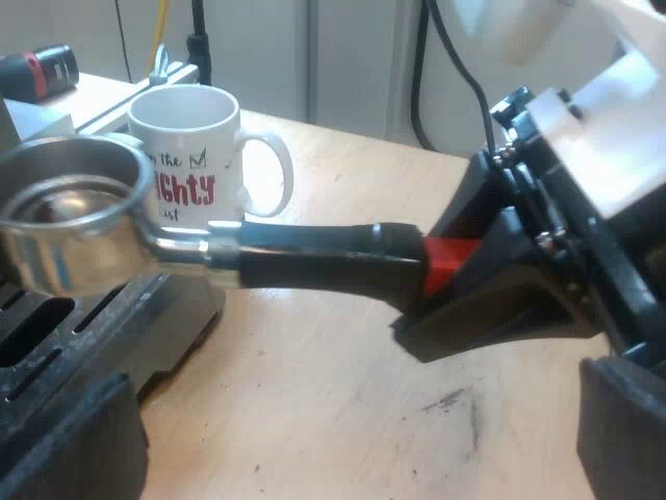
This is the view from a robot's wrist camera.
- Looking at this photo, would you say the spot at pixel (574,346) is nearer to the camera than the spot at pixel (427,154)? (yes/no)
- Yes.
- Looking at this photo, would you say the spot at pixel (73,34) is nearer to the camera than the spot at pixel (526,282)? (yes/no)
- No.
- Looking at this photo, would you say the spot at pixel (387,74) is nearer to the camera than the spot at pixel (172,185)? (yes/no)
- No.
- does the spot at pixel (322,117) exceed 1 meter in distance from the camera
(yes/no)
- Yes.
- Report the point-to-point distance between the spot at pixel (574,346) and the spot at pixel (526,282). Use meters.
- Approximately 0.242 meters.
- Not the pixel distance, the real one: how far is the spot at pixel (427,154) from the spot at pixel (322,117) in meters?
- Approximately 0.822 meters.
